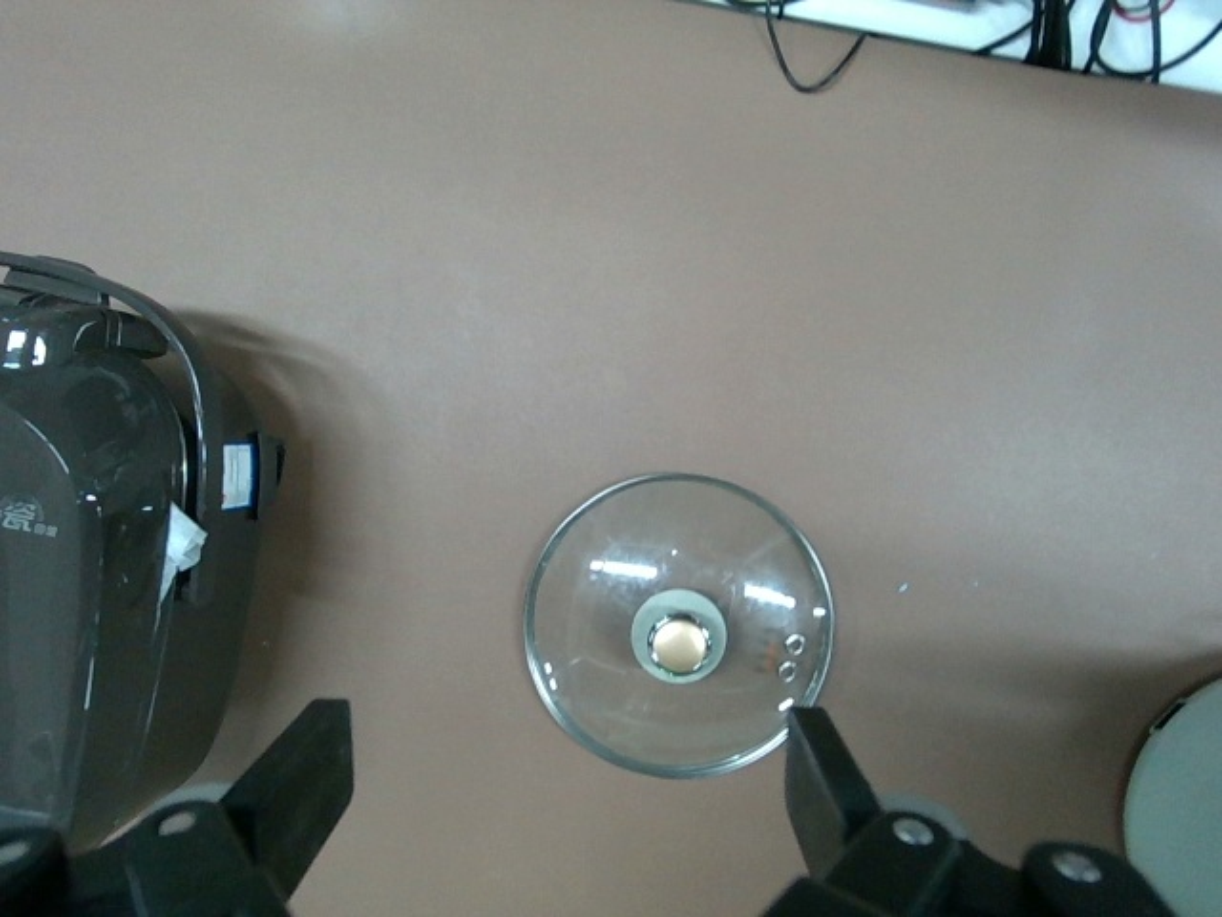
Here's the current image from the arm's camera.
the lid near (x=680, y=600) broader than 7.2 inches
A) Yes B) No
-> A
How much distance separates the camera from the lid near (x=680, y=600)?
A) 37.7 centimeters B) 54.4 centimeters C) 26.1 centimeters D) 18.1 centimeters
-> B
